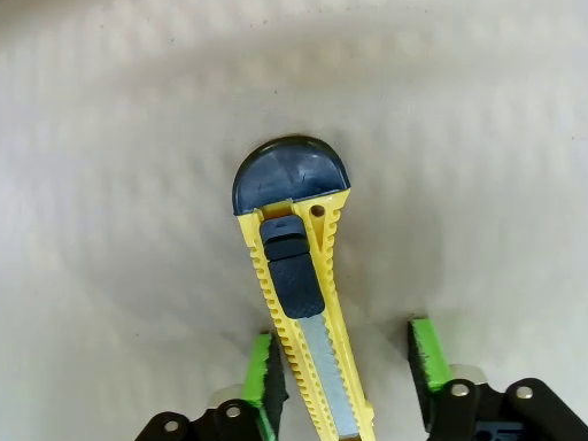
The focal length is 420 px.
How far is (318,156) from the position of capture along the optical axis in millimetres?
123

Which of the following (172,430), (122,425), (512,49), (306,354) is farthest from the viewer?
(122,425)

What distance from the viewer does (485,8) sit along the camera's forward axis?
111mm

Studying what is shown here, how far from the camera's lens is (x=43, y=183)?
141mm

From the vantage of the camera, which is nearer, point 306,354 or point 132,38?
point 132,38

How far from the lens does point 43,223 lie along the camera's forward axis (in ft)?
0.482

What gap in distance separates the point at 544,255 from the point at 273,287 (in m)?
0.101

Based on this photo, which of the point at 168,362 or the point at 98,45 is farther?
the point at 168,362

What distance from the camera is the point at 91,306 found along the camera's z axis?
0.157 meters

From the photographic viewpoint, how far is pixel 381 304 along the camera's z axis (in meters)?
0.147

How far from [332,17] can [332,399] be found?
13.8 centimetres

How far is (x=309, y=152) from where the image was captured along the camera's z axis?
0.403 ft

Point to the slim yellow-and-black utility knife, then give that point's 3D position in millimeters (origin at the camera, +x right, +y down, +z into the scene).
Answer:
[296, 319], at (1, 34, 142)

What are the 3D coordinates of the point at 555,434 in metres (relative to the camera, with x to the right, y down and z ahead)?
(0.059, 0.050, 0.073)

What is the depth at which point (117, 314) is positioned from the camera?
157mm

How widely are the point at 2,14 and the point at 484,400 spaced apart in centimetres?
21.1

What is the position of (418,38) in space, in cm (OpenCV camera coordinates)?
(3.8, -5.6, 11.6)

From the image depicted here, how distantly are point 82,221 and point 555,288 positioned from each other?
18.5 cm
